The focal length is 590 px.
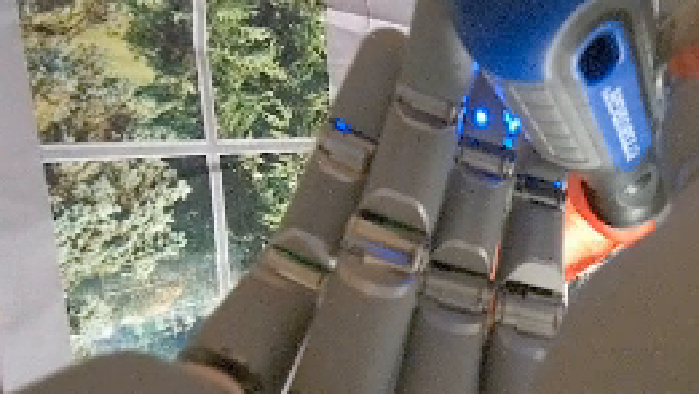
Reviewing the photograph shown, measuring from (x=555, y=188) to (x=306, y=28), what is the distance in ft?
1.62

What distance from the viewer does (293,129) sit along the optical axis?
59.5 cm

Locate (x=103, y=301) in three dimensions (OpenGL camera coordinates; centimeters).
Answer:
(-17.8, -7.8, -51.6)

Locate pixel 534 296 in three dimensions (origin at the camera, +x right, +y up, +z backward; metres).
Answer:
(0.038, -0.019, -0.119)

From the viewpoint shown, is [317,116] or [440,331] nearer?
[440,331]

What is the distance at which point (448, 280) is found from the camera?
0.378 ft

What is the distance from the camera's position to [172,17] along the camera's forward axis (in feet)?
1.74

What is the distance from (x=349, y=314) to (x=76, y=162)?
43.2 centimetres

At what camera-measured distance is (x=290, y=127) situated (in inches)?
23.36

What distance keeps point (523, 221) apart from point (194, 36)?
0.46 metres

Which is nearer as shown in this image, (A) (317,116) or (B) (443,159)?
(B) (443,159)

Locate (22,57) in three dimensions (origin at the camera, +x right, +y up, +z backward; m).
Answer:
(-0.199, 0.077, -0.477)

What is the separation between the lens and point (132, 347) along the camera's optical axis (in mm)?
531

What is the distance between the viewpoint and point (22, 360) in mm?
491

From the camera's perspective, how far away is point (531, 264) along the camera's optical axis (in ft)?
0.40

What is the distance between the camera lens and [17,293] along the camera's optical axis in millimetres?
486

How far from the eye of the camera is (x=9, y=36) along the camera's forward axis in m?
0.47

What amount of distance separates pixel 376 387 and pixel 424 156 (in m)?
0.04

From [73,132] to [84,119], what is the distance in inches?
0.45

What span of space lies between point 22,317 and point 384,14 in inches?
15.54
